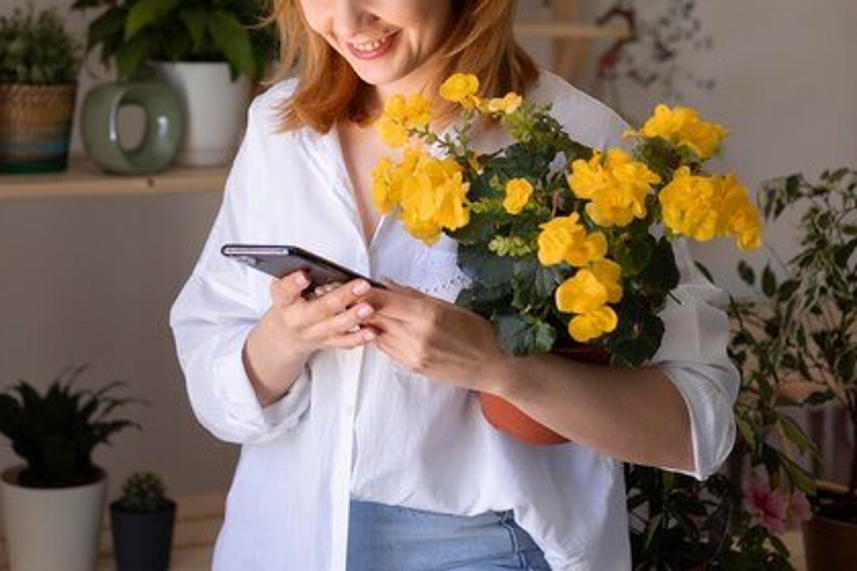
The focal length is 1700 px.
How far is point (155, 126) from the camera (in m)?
2.40
